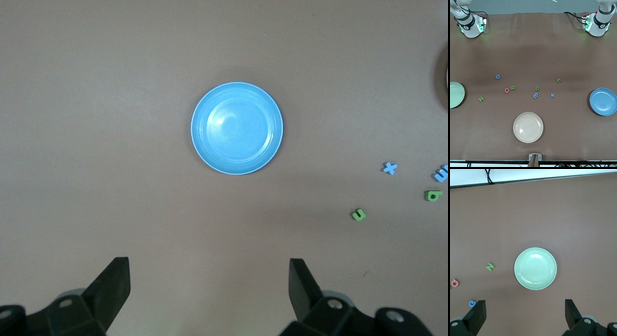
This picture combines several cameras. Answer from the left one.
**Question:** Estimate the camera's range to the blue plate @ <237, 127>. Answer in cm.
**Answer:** About 60.8 centimetres.

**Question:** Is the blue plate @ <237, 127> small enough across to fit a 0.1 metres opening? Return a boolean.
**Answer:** False

